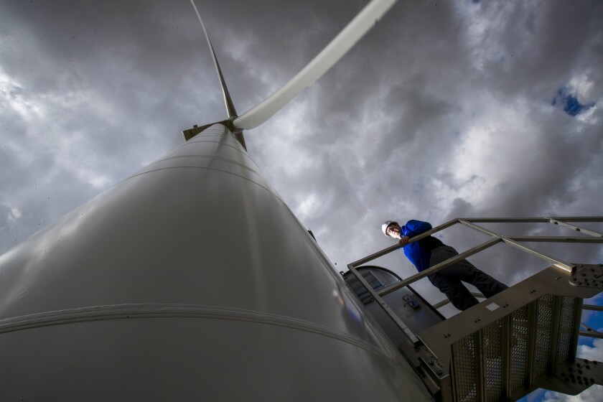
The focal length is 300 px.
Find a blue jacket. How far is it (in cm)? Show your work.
Location: (421, 245)
Edge pixels: (415, 220), (424, 269)
Size in pixels = sqrt((424 - 415)**2 + (269 - 220)**2) = 50 px
Real size ~ 57.6 cm
Depth = focal length * real size / size in pixels = 300 * 57.6 / 50 = 345.6 cm
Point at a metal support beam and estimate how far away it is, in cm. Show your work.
Location: (437, 268)
Edge pixels: (380, 293), (499, 239)
Size in pixels = sqrt((499 - 380)**2 + (293 - 239)**2) = 131 px
Real size ~ 97.5 cm
Depth = focal length * real size / size in pixels = 300 * 97.5 / 131 = 223.3 cm
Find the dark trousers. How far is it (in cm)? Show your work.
Location: (459, 275)
Edge pixels: (429, 260), (492, 296)
Size in pixels = sqrt((492 - 429)**2 + (296 - 260)**2) = 73 px
Real size ~ 67.4 cm
Depth = focal length * real size / size in pixels = 300 * 67.4 / 73 = 277.0 cm
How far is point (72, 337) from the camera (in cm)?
78.9
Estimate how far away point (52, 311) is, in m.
0.824
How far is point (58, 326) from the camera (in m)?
0.800
